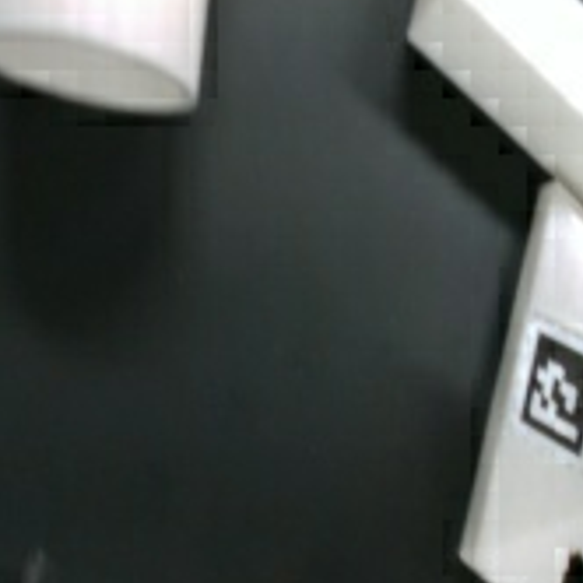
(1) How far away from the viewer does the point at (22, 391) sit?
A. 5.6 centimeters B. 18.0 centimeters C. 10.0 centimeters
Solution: B
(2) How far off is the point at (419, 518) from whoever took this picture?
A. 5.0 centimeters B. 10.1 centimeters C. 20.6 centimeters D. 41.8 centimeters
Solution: C
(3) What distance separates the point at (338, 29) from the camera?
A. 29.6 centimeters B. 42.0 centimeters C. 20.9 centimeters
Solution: C
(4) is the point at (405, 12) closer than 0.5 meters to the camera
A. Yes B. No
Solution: A
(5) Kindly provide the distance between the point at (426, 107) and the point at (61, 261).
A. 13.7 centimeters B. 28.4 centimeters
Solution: A
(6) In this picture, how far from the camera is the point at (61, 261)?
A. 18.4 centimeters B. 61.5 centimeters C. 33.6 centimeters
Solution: A
